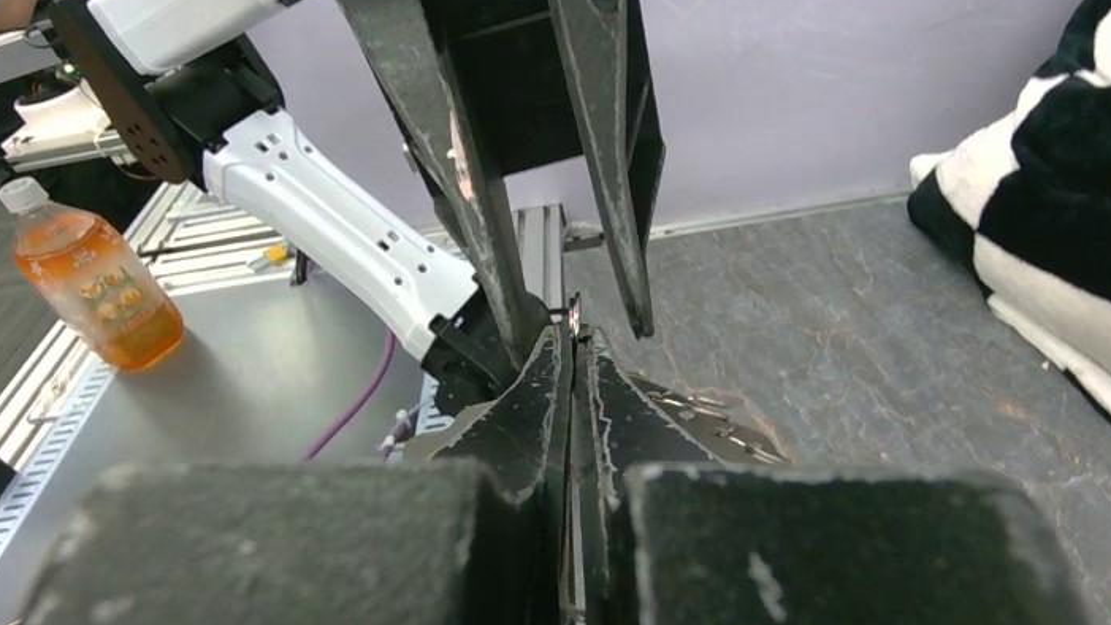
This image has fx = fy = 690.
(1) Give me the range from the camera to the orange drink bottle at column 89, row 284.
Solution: The camera is 61.6 cm from the orange drink bottle at column 89, row 284.
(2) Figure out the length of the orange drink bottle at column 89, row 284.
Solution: I'd guess 20.6 cm.
